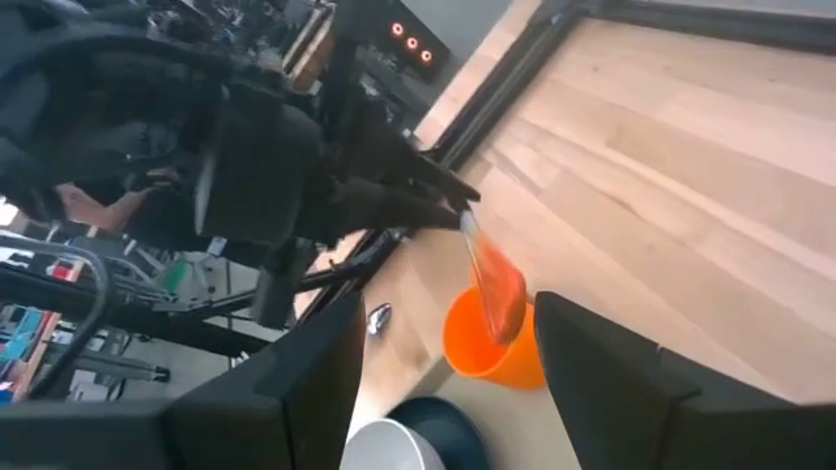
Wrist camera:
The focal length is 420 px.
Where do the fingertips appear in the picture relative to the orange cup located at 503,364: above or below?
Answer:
The fingertips appear above the orange cup located at 503,364 in the picture.
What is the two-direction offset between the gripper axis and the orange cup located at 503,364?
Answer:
The gripper should go 6.4 cm right and 17.6 cm down.
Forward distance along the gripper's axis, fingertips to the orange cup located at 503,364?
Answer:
Estimated 20.0 cm.
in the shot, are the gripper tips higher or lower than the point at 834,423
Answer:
In the shot, the gripper tips appear higher than the point at 834,423.
